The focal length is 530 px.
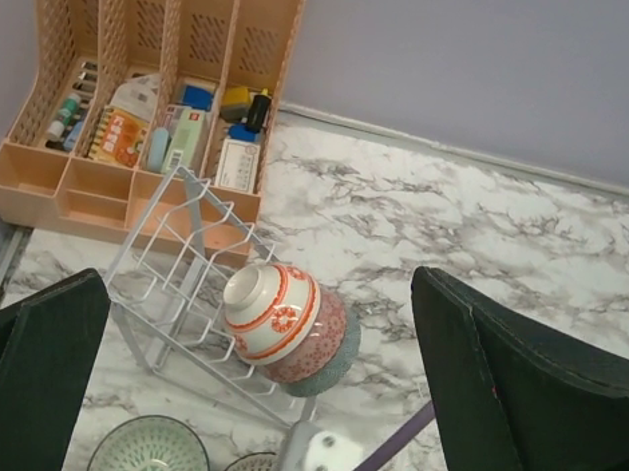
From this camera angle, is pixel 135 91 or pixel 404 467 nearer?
pixel 404 467

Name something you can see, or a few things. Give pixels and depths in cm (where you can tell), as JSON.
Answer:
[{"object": "tall orange slotted file organizer", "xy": [159, 59]}, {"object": "rack", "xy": [173, 304], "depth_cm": 65.9}]

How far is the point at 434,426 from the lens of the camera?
677mm

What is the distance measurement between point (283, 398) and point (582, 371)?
59.8 centimetres

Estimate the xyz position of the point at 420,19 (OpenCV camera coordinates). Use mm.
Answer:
(148, -301, 724)

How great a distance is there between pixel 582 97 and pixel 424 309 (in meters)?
0.807

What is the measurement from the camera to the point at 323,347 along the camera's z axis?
0.528 m

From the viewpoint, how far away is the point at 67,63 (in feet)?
2.508

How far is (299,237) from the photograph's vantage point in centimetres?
75.8

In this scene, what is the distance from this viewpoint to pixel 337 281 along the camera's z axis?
0.740m

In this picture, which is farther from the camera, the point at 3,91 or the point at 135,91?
the point at 135,91

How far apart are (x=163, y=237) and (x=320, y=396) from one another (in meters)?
0.279

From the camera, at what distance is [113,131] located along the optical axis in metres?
0.707

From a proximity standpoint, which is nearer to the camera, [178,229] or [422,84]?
[178,229]

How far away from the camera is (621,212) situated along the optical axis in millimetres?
953

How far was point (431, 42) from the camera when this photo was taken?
2.474 ft

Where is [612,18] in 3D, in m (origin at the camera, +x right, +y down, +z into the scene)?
(0.394, -0.289, 0.700)

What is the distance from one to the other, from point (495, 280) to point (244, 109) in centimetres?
46.5
